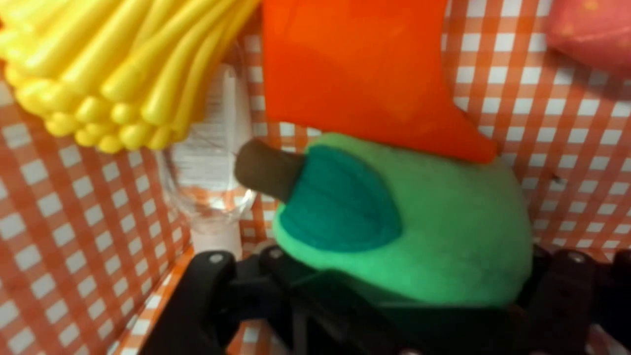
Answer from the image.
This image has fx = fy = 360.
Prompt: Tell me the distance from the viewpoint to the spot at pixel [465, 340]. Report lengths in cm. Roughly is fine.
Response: Estimated at 8 cm.

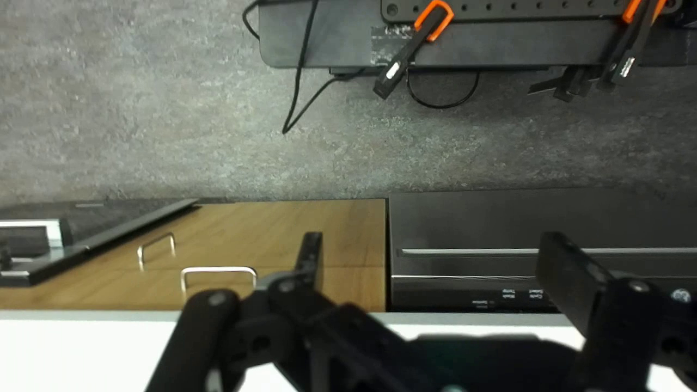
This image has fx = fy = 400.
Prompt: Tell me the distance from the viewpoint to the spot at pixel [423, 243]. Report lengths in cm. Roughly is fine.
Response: Estimated at 62 cm.

